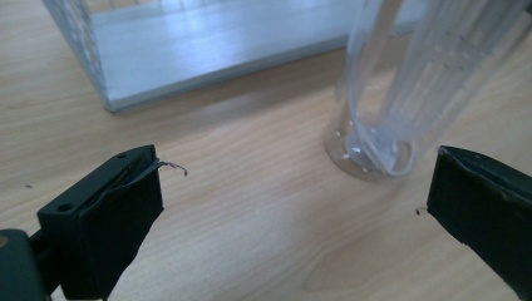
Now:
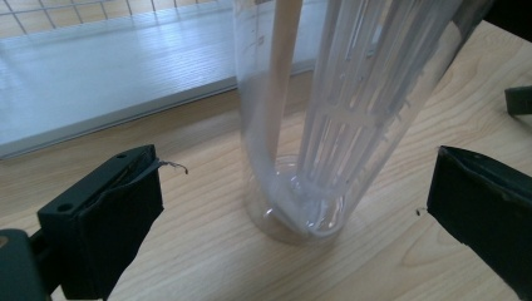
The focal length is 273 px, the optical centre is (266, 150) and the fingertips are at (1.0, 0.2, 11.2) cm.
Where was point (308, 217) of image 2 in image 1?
[382, 159]
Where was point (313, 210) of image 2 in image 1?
[387, 153]
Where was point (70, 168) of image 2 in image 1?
[175, 119]
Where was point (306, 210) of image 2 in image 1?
[381, 153]
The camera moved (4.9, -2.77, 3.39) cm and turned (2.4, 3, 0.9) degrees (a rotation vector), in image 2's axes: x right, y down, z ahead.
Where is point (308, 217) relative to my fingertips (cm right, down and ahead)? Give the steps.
Same point in image 1: (382, 159)
Lens distortion: small
With the camera's turn undone = (382, 159) rotated by (-2.4, -3, -0.9) degrees = (366, 168)
Shift in x = 366 - 308 = 58 px
Pixels from centre = 366 - 266 = 100 px
Depth = (focal length × move right - pixels from centre × move ahead) / shift = (273 × 4.9 - 100 × 3.39) / 58 = (1337.7 - 339) / 58 = 998.7 / 58 = 17.2 cm
Right of the camera = (x - centre x) × depth / focal length = (308 - 266) × 17.2 / 273 = 2.6 cm
Down from the camera = (y - centre y) × depth / focal length = (217 - 150) × 17.2 / 273 = 4.2 cm
From the fingertips = (right, down, depth) - fingertips = (2.6, 4.2, 17.2) - (1.0, 0.2, 11.2) = (1.6, 4.0, 6.0) cm
If I closed now, would that point be between the fingertips? no
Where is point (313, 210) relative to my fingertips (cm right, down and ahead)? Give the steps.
Same point in image 1: (387, 153)
Lens distortion: small
With the camera's turn undone = (387, 153) rotated by (-2.4, -3, -0.9) degrees = (371, 163)
Shift in x = 371 - 313 = 58 px
Pixels from centre = 371 - 266 = 105 px
Depth = (focal length × move right - pixels from centre × move ahead) / shift = (273 × 4.9 - 105 × 3.39) / 58 = (1337.7 - 355.95) / 58 = 981.75 / 58 = 16.9 cm
Right of the camera = (x - centre x) × depth / focal length = (313 - 266) × 16.9 / 273 = 2.9 cm
Down from the camera = (y - centre y) × depth / focal length = (210 - 150) × 16.9 / 273 = 3.7 cm
From the fingertips = (right, down, depth) - fingertips = (2.9, 3.7, 16.9) - (1.0, 0.2, 11.2) = (1.9, 3.5, 5.7) cm
If I closed now, would that point be between the fingertips? no
